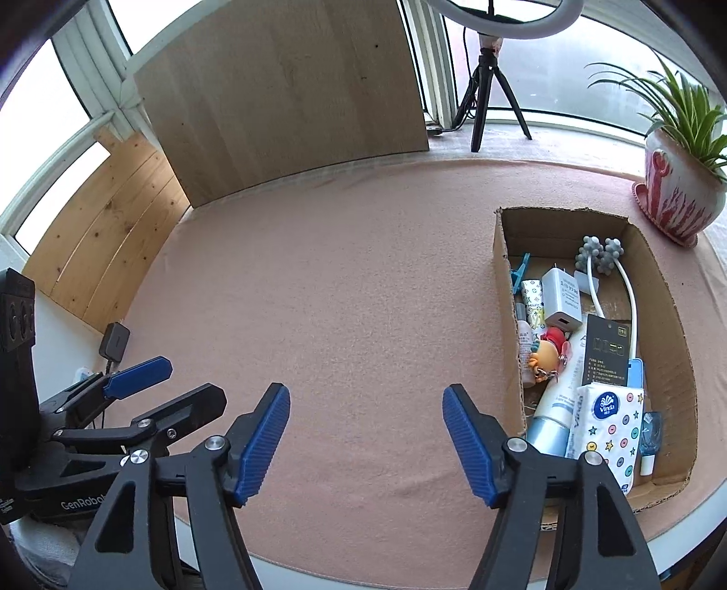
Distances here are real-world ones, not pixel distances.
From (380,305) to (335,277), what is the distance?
69 millimetres

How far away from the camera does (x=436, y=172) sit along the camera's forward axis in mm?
373

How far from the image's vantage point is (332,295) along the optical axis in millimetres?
301

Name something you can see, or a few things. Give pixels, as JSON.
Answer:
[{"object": "potted plant", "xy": [682, 182]}, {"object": "windows", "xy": [568, 64]}]

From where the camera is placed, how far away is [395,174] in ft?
1.28

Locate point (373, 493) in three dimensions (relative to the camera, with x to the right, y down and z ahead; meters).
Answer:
(0.007, 0.141, 0.190)

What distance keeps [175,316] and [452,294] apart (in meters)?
0.39

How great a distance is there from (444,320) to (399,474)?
0.14 metres

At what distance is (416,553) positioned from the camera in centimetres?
15.5

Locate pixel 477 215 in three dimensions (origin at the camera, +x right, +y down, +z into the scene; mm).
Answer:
(138, -122, 309)

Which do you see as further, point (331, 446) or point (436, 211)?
point (436, 211)

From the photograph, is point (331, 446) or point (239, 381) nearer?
point (331, 446)

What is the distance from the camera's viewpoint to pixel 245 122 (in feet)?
1.31

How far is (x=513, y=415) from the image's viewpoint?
16.2 centimetres

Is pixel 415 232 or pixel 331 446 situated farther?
pixel 415 232

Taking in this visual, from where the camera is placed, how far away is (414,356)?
243 mm

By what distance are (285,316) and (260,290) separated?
0.06 m

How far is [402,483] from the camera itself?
0.621 ft
